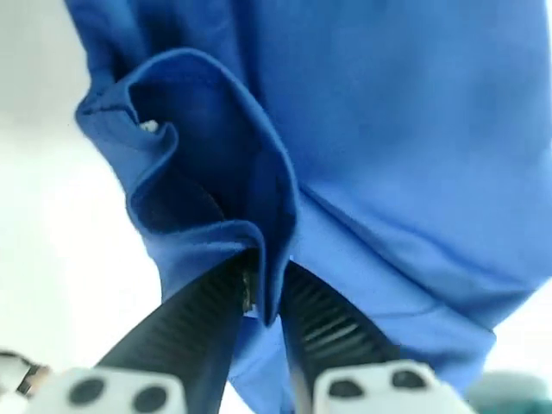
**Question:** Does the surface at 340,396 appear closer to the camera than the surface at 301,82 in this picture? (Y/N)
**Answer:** Y

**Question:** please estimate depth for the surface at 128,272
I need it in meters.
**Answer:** Roughly 0.179 meters

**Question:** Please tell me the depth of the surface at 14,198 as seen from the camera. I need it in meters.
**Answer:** Roughly 0.165 meters

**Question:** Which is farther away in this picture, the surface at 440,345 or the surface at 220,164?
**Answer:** The surface at 440,345

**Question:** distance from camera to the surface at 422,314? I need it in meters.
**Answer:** Roughly 0.167 meters

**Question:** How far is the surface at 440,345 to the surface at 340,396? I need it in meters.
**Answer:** Roughly 0.120 meters

